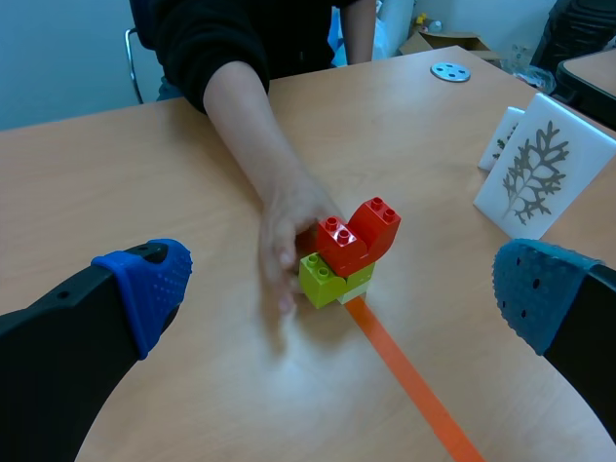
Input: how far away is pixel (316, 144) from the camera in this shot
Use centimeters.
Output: Roughly 54.8 cm from the viewpoint.
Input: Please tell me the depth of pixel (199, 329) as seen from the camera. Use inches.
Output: It's about 13.5 in away.
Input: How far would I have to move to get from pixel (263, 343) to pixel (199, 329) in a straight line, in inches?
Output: Just about 2.3 in.
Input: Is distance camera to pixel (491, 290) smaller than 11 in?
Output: no
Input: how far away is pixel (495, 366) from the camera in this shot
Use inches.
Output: 13.3 in or so.
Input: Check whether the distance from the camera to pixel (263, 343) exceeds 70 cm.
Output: no
